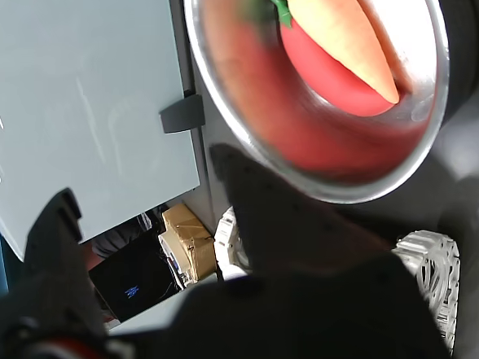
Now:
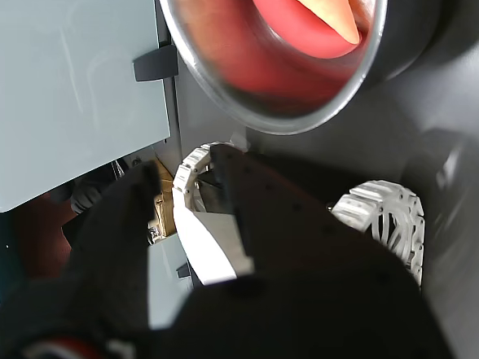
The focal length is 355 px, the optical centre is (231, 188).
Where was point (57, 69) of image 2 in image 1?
[83, 124]
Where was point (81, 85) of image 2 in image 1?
[108, 140]
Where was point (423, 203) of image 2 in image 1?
[458, 246]
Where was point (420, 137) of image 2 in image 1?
[456, 185]
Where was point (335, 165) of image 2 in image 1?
[373, 214]
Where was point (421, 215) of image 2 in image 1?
[457, 256]
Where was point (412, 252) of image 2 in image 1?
[449, 290]
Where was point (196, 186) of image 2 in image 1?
[238, 240]
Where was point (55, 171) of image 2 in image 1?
[87, 226]
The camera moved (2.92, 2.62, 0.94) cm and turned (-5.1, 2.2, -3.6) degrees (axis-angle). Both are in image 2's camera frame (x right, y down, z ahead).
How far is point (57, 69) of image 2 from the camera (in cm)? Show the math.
Match in image 1: (83, 124)
Lens distortion: too large to triangulate
Depth by eye ≈ 42.3 cm
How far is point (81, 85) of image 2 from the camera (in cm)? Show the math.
Match in image 1: (108, 140)
Lens distortion: too large to triangulate
Depth by eye ≈ 45.8 cm
